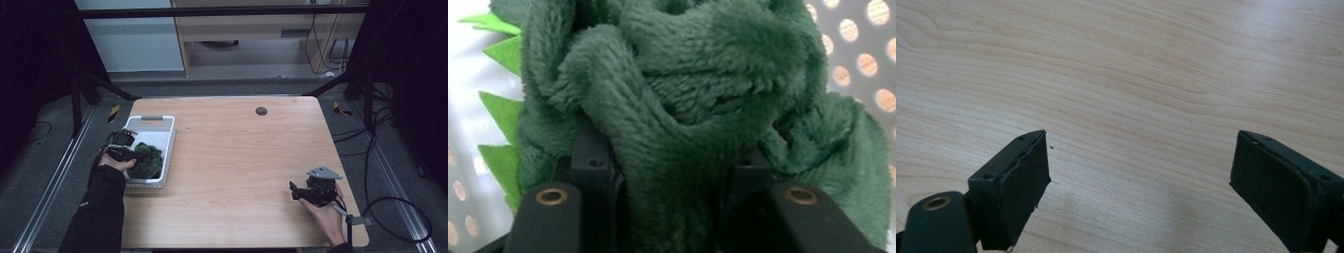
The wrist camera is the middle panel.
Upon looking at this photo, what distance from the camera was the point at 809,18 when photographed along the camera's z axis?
10.3 centimetres

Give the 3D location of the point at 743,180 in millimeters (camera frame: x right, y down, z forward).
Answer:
(14, 11, 79)

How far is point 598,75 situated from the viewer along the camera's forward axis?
77 millimetres

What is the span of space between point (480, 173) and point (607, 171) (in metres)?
0.100

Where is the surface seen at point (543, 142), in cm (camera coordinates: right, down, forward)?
(-3.2, 0.4, 9.1)

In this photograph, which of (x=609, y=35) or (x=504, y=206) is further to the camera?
(x=504, y=206)

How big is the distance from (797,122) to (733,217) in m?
0.032

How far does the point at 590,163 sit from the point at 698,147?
22 millimetres

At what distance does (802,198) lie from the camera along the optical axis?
7.7 cm

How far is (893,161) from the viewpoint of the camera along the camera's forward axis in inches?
6.12

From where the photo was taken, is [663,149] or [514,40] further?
[514,40]

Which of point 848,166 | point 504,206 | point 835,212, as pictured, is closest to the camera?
point 835,212

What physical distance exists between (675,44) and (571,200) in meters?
0.037

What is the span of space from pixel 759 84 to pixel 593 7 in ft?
0.134

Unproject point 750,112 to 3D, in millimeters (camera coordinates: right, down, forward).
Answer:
(16, -3, 81)

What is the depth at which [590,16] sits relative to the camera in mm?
87

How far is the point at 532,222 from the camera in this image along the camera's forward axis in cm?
6.2

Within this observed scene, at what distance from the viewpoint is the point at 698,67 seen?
7.7 cm

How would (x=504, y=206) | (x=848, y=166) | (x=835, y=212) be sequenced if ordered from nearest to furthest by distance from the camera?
(x=835, y=212) < (x=848, y=166) < (x=504, y=206)

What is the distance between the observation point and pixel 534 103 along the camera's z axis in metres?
0.088

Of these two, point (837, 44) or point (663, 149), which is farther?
point (837, 44)

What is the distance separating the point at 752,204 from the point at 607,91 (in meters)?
0.037

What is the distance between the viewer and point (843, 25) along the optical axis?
0.490 feet
